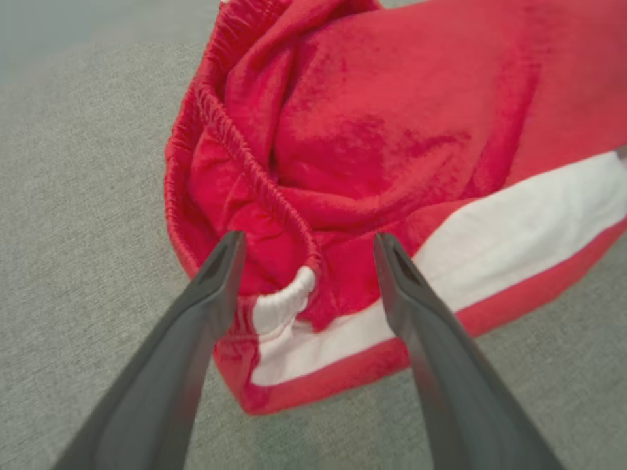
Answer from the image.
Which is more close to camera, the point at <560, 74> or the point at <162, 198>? The point at <560, 74> is nearer the lens.
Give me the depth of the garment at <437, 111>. That's 12.4 cm.
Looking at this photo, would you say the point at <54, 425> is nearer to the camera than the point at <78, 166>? Yes
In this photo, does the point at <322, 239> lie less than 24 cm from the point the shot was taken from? Yes
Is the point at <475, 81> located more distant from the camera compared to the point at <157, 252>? No
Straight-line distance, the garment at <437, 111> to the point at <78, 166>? That's roughly 19.7 cm.
